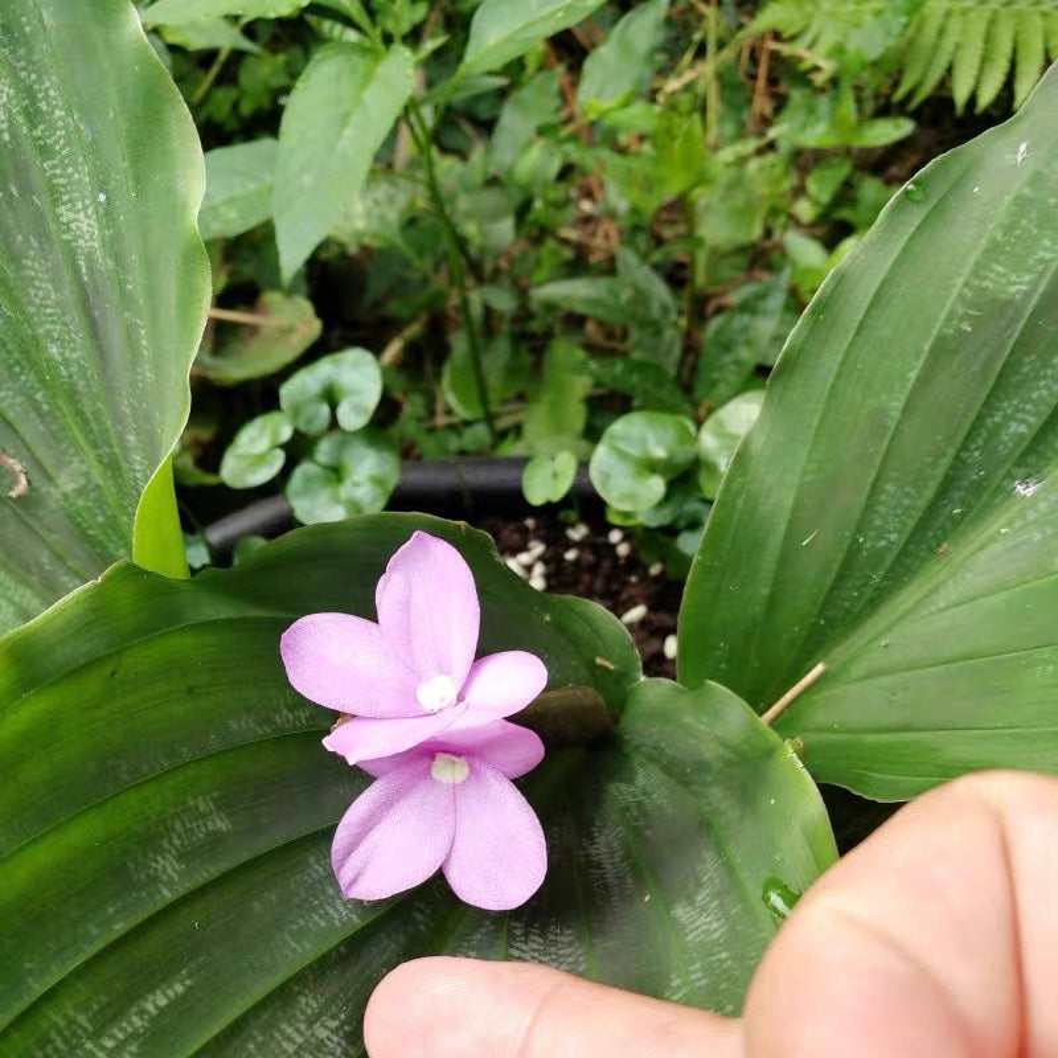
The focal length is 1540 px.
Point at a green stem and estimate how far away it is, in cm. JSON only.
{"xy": [452, 263], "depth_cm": 39.3}
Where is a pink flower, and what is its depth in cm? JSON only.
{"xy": [407, 659], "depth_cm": 28.2}
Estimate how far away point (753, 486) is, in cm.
31.7
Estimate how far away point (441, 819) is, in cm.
27.9
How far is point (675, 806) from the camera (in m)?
0.303
